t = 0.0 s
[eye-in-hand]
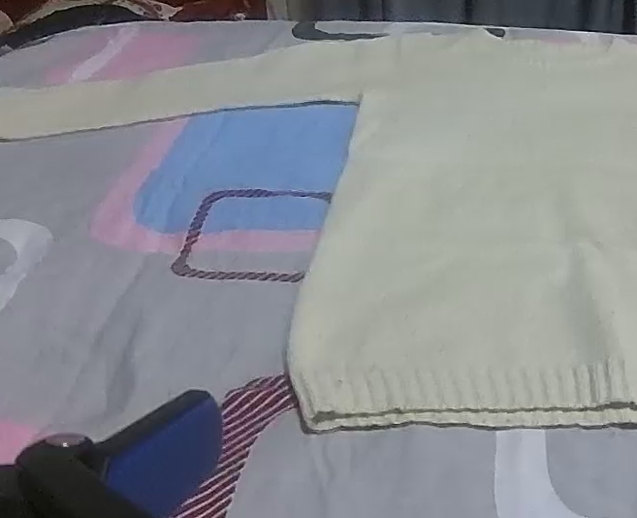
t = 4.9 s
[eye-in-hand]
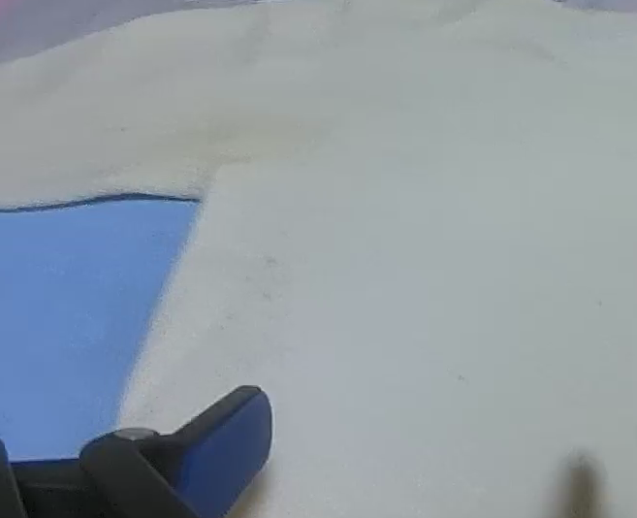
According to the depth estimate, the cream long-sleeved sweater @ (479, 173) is 0.274 metres from the camera.
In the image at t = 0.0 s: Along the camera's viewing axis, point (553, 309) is 0.408 metres out.
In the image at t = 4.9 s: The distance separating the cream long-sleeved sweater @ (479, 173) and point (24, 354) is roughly 0.183 metres.
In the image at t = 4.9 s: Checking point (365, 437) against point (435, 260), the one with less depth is point (365, 437).
